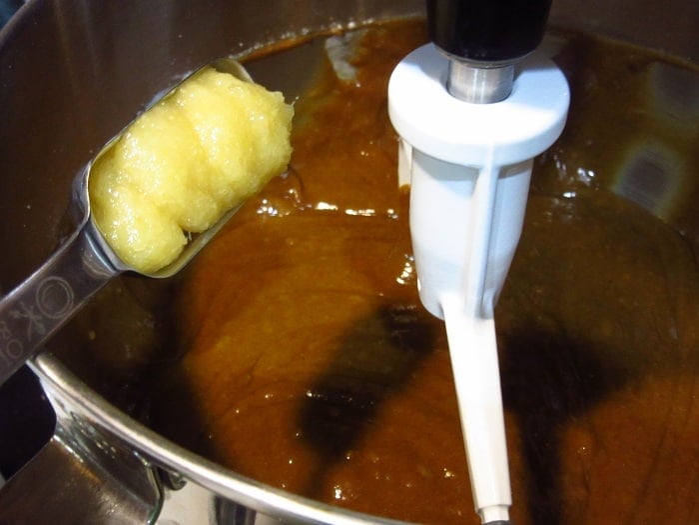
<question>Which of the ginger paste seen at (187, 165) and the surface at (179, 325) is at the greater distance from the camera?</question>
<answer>the surface at (179, 325)</answer>
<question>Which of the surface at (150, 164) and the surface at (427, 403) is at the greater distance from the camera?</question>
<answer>the surface at (427, 403)</answer>
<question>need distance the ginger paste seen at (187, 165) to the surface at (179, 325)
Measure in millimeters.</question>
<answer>75 mm</answer>
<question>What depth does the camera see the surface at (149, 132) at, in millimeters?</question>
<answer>250 mm</answer>
